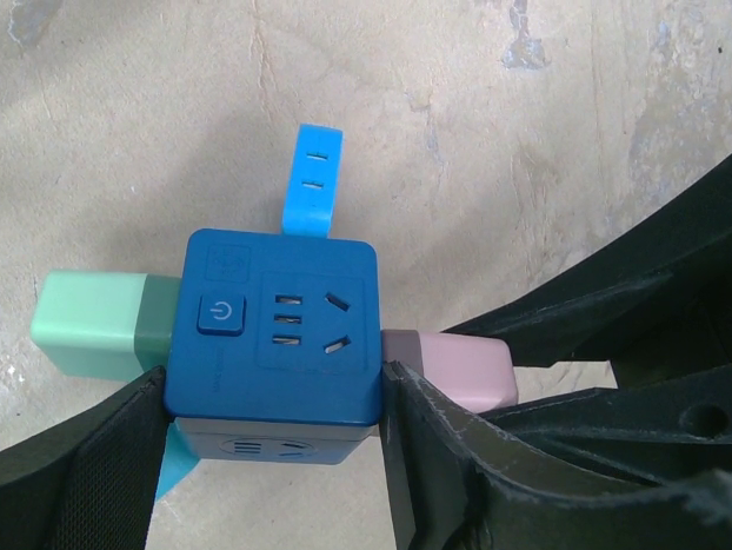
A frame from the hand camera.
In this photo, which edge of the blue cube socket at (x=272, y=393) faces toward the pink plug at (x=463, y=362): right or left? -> right
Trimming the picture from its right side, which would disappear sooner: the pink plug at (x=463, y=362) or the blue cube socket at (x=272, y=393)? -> the pink plug
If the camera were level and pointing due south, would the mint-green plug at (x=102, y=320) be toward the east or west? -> east
